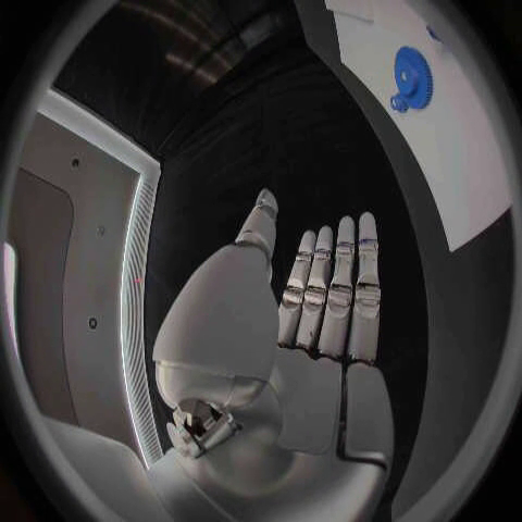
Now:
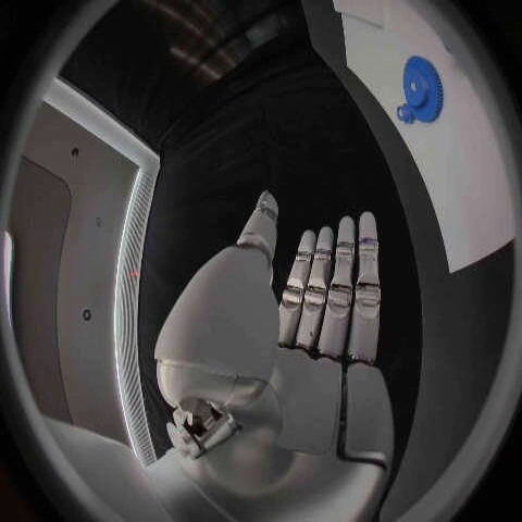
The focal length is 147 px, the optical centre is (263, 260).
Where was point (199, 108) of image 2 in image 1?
[197, 112]
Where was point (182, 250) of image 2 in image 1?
[185, 254]
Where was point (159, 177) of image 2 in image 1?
[160, 183]
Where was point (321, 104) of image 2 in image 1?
[318, 101]
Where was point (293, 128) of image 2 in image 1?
[291, 127]
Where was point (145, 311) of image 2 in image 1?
[150, 316]
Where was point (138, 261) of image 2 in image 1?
[142, 267]
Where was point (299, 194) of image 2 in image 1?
[300, 191]
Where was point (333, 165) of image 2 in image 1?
[332, 161]
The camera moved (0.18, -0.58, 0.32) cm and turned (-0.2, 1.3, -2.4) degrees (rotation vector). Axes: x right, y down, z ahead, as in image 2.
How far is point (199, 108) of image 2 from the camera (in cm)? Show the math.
In image 1: (197, 112)
Lens distortion: too large to triangulate
Depth by eye ≈ 94.0 cm
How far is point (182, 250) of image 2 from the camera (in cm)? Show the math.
In image 1: (185, 254)
Lens distortion: too large to triangulate
Depth by eye ≈ 85.6 cm
